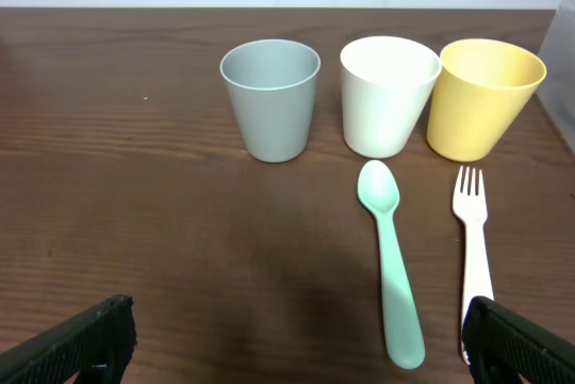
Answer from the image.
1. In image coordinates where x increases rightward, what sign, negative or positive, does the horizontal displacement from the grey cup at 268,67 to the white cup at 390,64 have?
positive
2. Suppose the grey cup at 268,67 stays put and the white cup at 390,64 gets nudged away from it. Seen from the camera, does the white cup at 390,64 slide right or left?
right
